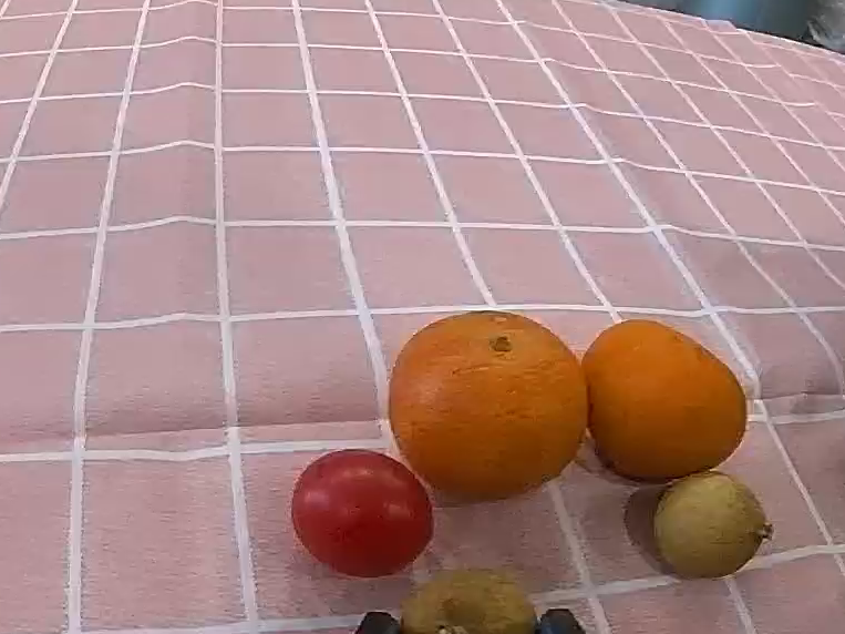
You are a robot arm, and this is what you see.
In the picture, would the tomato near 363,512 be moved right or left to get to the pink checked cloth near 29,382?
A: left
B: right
A

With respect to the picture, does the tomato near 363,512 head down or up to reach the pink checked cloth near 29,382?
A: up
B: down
A

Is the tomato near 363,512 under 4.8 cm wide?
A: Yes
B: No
A

